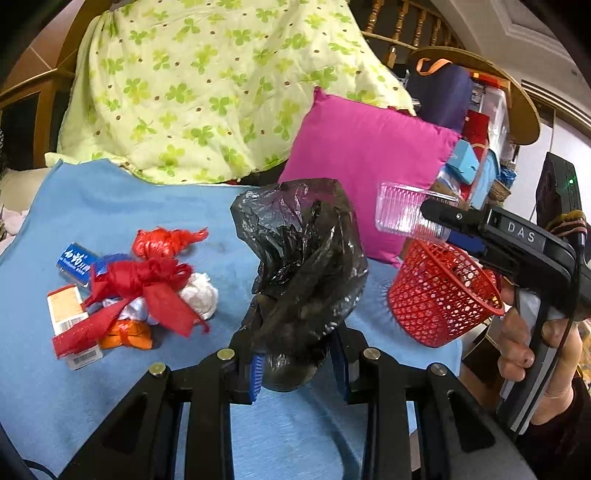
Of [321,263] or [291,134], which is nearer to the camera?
[321,263]

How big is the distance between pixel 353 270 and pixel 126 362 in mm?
238

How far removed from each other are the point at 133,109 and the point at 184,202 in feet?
1.817

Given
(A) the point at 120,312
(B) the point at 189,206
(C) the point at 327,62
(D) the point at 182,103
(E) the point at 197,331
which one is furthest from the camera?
(D) the point at 182,103

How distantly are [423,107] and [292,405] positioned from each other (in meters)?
0.970

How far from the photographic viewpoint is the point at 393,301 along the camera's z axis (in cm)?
37.7

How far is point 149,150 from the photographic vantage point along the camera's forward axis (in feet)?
2.062

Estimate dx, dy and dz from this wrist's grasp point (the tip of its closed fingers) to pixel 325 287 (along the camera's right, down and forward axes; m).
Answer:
(0.013, -0.022, -0.042)

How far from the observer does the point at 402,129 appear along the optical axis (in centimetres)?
41.2

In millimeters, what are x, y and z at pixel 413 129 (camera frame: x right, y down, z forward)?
(267, -282, 404)

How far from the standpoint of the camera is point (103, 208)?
377 mm

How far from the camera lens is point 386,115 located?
431mm

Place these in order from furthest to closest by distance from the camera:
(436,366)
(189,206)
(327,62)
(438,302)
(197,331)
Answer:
(327,62) → (189,206) → (438,302) → (197,331) → (436,366)

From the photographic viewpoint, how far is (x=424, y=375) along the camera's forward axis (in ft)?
0.209

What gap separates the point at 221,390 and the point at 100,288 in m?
0.189

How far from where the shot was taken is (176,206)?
48.1 cm

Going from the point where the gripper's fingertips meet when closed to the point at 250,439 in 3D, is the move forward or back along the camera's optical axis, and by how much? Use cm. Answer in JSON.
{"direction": "forward", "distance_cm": 2.0}

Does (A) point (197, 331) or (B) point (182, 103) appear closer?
(A) point (197, 331)

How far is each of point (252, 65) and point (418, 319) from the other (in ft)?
3.630

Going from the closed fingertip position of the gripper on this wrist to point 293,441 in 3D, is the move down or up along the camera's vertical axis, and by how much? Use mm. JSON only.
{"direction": "down", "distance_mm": 140}

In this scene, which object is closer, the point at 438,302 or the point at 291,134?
the point at 438,302

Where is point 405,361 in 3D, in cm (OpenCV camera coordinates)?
(16.3, 15.8, 28.0)

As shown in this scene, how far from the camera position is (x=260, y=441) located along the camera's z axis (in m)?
0.152

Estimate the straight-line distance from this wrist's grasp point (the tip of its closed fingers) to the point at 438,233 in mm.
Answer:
145

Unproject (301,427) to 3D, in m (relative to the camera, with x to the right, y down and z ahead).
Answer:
(0.007, 0.167, 0.173)

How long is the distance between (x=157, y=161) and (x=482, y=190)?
5.011 feet

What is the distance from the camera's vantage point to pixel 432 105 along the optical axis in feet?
1.976
